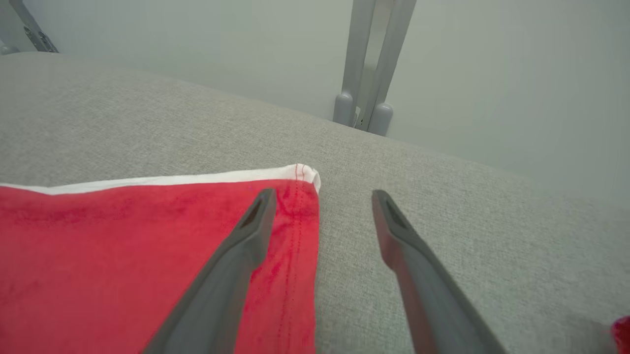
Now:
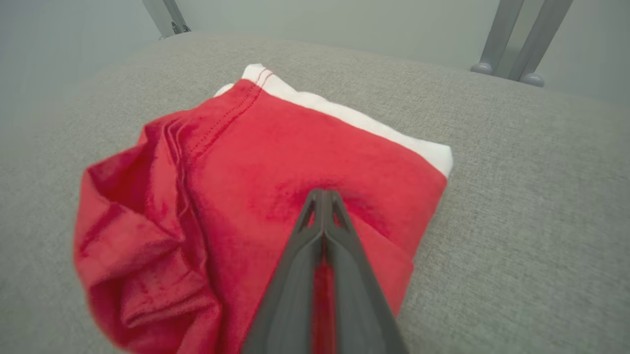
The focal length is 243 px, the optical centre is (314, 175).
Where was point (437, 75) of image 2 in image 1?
[256, 124]
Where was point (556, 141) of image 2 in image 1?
[327, 197]
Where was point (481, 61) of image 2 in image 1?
[343, 91]
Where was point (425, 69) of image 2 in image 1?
[250, 115]
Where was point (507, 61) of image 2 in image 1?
[363, 91]
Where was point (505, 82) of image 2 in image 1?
[316, 130]
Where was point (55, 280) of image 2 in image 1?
out of view
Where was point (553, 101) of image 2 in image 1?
[345, 151]
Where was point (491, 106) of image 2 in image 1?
[287, 160]
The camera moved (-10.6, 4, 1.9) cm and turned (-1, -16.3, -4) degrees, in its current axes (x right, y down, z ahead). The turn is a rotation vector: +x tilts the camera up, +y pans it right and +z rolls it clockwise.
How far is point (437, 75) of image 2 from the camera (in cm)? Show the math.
Match in image 1: (256, 124)
Lens distortion: small
Without the rotation = (256, 124) rotated by (1, 16.3, 4) degrees = (330, 119)
Disparity in x = 330 - 437 = -107 px
Pixels from centre = 330 - 314 = 16 px
Depth = (focal length · move right - pixels from centre · move ahead) / disparity = (243 · (-10.6) - 16 · 1.9) / (-107) = (-2575.8 - 30.4) / (-107) = -2606.2 / (-107) = 24.4 cm
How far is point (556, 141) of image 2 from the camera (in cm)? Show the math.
Match in image 1: (327, 197)
Lens distortion: too large to triangulate
Depth ≈ 16.2 cm
